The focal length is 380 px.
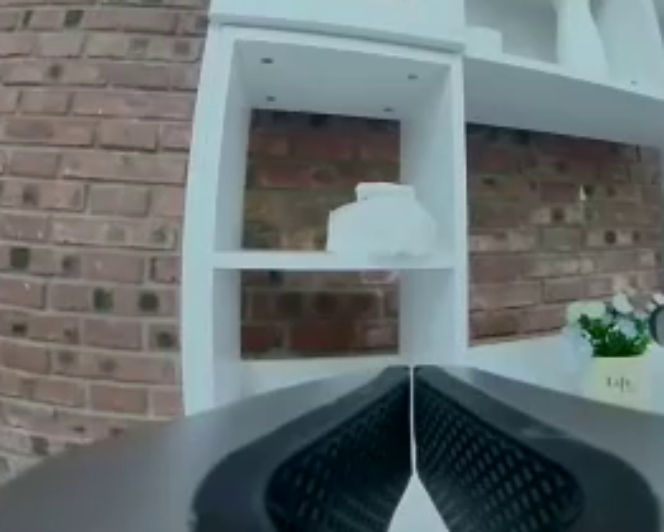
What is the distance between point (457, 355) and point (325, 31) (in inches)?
15.40

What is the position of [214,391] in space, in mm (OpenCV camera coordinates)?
(-118, 126, 390)

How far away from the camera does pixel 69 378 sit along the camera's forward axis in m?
0.659

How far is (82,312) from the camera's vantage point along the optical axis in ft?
2.151

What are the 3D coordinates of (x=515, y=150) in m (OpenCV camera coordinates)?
(0.395, -0.242, 0.735)

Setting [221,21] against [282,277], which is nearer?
[221,21]

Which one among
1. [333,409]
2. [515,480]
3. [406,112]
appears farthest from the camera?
[406,112]

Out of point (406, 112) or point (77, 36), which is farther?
point (77, 36)

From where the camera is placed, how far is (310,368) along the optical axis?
626 mm

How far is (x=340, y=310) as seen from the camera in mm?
709

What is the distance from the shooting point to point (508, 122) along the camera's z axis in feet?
2.080

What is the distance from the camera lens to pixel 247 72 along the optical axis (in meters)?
0.447

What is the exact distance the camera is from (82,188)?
2.103 feet

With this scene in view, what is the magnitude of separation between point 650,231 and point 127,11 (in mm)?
1335

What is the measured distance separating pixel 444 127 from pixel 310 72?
185 millimetres

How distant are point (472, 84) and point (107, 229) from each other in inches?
25.66

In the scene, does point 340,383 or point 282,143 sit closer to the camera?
point 340,383

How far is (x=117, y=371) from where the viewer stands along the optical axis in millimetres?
670

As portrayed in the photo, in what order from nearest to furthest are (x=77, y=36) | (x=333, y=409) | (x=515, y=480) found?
(x=515, y=480) → (x=333, y=409) → (x=77, y=36)

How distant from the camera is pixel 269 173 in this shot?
676 millimetres

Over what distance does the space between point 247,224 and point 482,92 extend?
45.3cm

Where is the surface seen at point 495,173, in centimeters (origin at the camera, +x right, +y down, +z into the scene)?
(33.9, -18.7, 73.2)

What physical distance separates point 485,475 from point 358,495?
0.031 m
